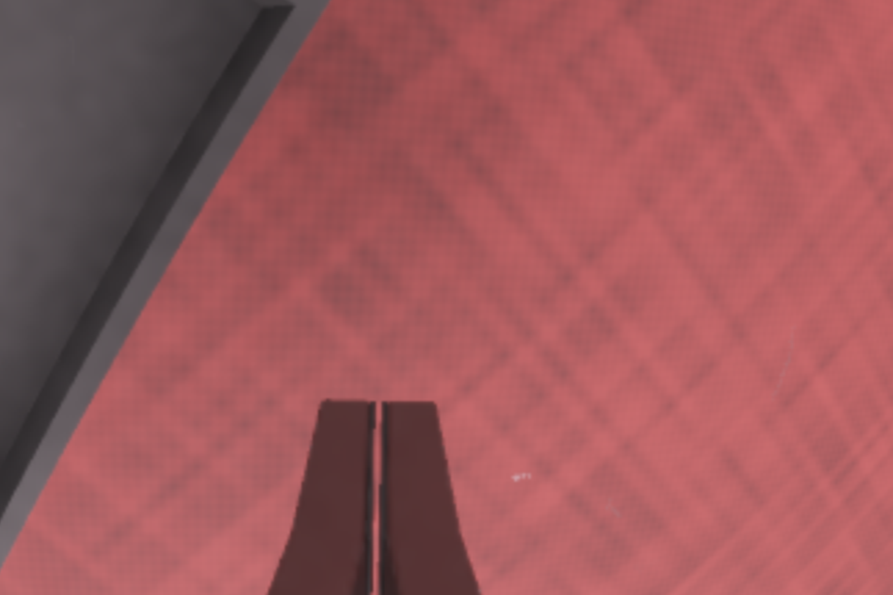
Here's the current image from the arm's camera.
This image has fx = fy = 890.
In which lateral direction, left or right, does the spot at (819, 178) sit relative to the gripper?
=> right
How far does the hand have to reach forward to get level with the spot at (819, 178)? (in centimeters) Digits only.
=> 6.9
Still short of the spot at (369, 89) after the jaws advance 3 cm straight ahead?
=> Yep.
